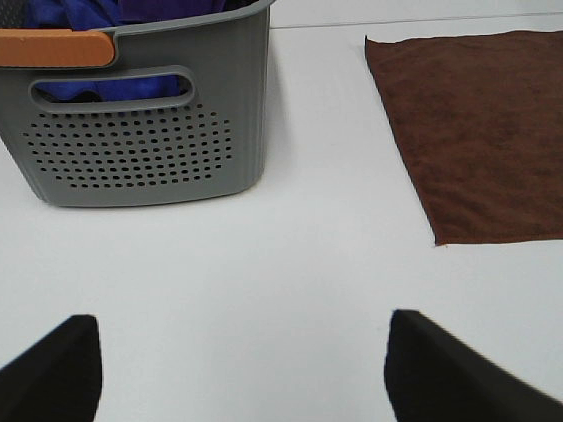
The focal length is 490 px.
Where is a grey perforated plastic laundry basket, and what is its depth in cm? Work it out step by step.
Position in the image: (190, 145)
Edge pixels: (4, 142), (264, 93)
Size in the image = √((264 - 4)² + (142 - 93)²) = 265 px
Physical size ≈ 21.7 cm
Depth = focal length × physical size / size in the image = 490 × 21.7 / 265 = 40.1 cm
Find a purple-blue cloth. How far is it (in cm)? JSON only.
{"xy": [150, 87], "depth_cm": 38.0}
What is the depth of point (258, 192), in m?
0.49
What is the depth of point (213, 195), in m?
0.48
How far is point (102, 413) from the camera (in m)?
0.36
